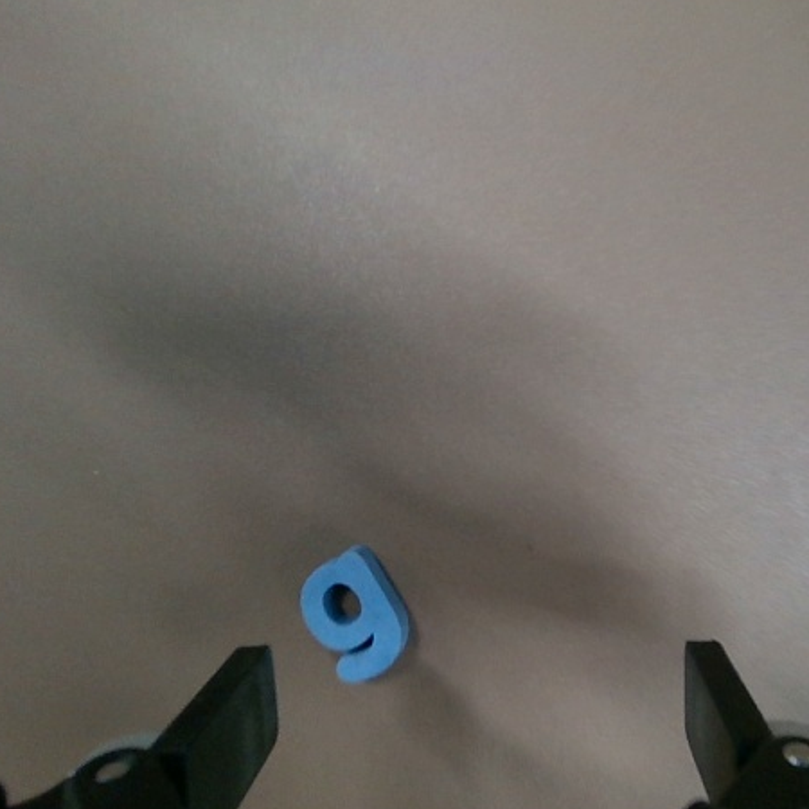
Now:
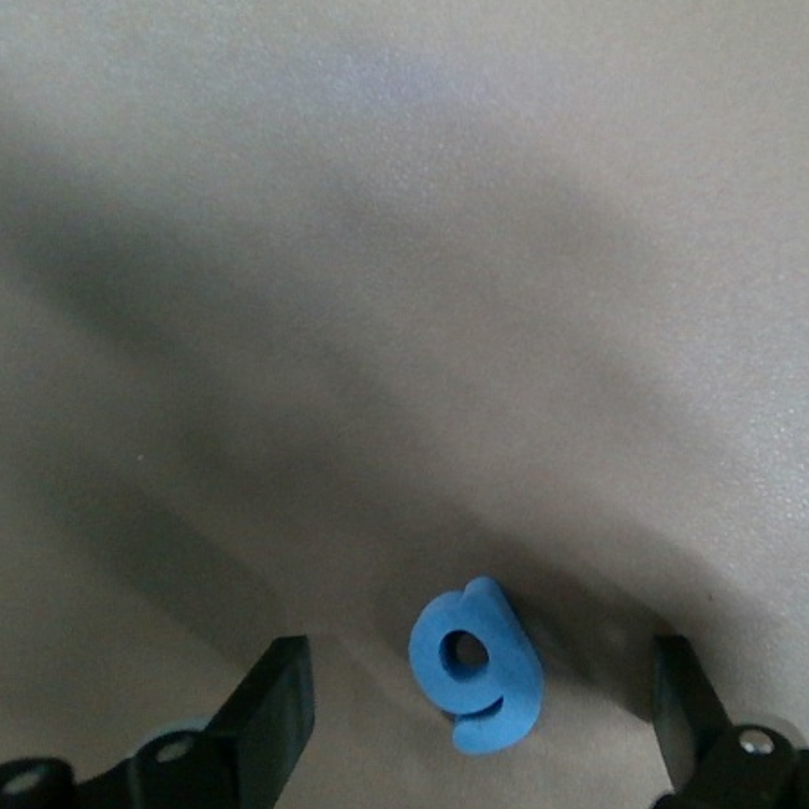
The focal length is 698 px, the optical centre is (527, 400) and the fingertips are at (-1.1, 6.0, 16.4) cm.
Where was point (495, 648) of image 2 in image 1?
[365, 595]
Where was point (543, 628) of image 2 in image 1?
[410, 578]
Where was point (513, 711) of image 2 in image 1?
[381, 644]
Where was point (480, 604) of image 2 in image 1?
[354, 563]
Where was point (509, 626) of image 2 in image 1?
[376, 578]
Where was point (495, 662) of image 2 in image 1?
[365, 607]
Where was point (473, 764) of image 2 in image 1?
[353, 690]
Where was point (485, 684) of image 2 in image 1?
[359, 625]
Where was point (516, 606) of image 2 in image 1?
[384, 563]
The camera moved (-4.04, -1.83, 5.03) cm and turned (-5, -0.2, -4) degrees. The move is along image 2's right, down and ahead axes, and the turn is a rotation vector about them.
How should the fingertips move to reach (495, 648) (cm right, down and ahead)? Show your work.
Same point in image 1: (365, 595)
Lens distortion: small
Corrected for the turn = (365, 595) rotated by (5, 0.2, 4) degrees = (360, 519)
Disparity in x = 360 - 495 = -135 px
Pixels from centre = 360 - 527 = -167 px
Depth = (focal length × move right - pixels from centre × move ahead) / disparity = (698 × (-4.04) - (-167) × 5.03) / (-135) = (-2819.92 - (-840.01)) / (-135) = -1979.91 / (-135) = 14.7 cm
Right of the camera = (x - centre x) × depth / focal length = (495 - 527) × 14.7 / 698 = -0.7 cm
Down from the camera = (y - centre y) × depth / focal length = (648 - 400) × 14.7 / 698 = 5.2 cm
Offset = (right, down, depth) - fingertips = (-0.7, 5.2, 14.7) - (-1.1, 6.0, 16.4) = (0.4, -0.8, -1.7) cm
Between the fingers? yes
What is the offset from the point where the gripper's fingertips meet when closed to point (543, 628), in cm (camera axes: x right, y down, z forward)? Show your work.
Same point in image 1: (410, 578)
Lens distortion: small
Corrected for the turn = (410, 578) rotated by (5, 0.2, 4) degrees = (405, 506)
Disparity in x = 405 - 543 = -138 px
Pixels from centre = 405 - 527 = -122 px
Depth = (focal length × move right - pixels from centre × move ahead) / disparity = (698 × (-4.04) - (-122) × 5.03) / (-138) = (-2819.92 - (-613.66)) / (-138) = -2206.26 / (-138) = 16.0 cm
Right of the camera = (x - centre x) × depth / focal length = (543 - 527) × 16.0 / 698 = 0.4 cm
Down from the camera = (y - centre y) × depth / focal length = (628 - 400) × 16.0 / 698 = 5.2 cm
Offset = (right, down, depth) - fingertips = (0.4, 5.2, 16.0) - (-1.1, 6.0, 16.4) = (1.5, -0.8, -0.4) cm
Between the fingers? yes
